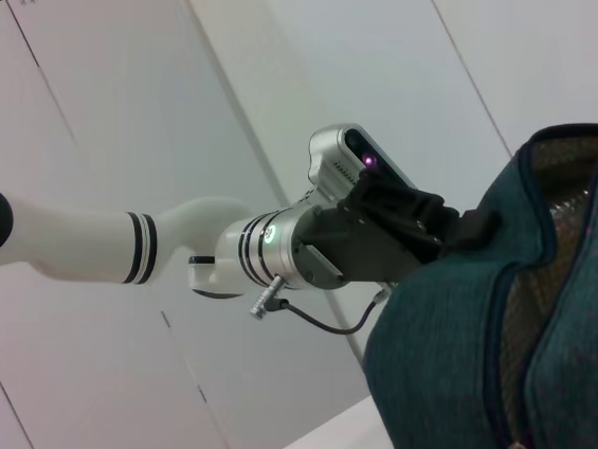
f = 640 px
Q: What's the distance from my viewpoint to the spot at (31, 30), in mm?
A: 1556 mm.
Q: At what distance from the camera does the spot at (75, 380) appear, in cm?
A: 147.9 cm.
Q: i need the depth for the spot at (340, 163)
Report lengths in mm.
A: 465 mm.
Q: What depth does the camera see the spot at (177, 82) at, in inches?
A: 62.6 in.
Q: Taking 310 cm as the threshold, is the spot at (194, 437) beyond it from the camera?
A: No.
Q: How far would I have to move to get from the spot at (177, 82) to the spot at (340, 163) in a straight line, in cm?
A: 121.1 cm.
